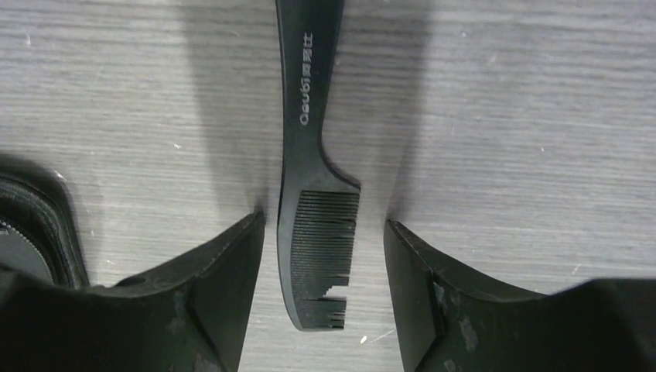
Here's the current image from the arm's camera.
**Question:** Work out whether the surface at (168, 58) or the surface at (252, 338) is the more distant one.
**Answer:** The surface at (252, 338), by depth.

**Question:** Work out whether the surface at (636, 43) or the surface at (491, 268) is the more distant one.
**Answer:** The surface at (491, 268), by depth.

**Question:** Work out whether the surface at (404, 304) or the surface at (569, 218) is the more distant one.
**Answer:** The surface at (569, 218), by depth.

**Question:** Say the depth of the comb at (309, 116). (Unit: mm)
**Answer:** About 118 mm from the camera.

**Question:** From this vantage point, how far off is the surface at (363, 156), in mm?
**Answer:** 129 mm.

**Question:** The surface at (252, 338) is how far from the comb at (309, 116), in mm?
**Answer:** 165 mm or so.

